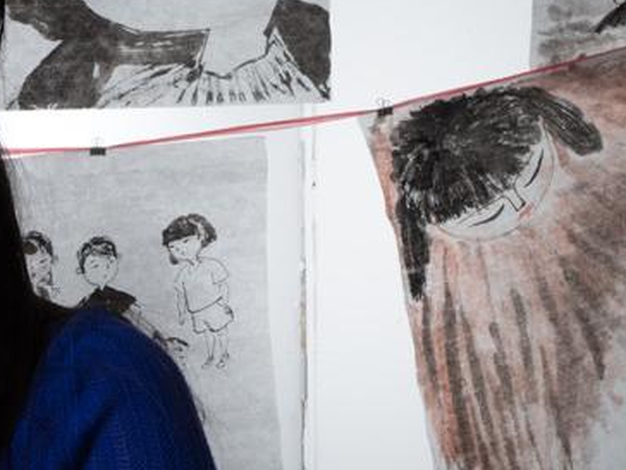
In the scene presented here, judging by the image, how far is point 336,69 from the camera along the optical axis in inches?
82.2

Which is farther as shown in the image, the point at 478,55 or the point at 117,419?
the point at 478,55

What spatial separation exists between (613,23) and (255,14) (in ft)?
1.69

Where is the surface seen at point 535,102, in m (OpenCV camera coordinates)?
(0.32, -0.19, 1.98)

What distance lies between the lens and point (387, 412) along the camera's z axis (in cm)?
213

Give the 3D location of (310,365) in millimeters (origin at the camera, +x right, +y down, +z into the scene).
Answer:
(-6, 215, 2202)

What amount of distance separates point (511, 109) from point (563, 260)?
0.77 feet

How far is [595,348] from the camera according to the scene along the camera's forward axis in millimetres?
1970

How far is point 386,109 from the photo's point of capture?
2052mm

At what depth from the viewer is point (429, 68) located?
2.06 m

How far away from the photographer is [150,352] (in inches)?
36.4

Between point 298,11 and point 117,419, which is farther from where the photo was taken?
point 298,11

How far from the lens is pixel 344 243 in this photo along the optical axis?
2.14 meters

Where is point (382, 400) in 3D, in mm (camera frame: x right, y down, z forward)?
(108, 261, 2135)

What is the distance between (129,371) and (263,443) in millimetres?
1262

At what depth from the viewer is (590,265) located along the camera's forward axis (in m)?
1.97

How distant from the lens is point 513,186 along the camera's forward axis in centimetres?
199

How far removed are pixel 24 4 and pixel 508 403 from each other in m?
0.92

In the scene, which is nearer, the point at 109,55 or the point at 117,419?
the point at 117,419

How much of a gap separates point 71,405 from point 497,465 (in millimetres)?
1237

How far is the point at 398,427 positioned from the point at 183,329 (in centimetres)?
38
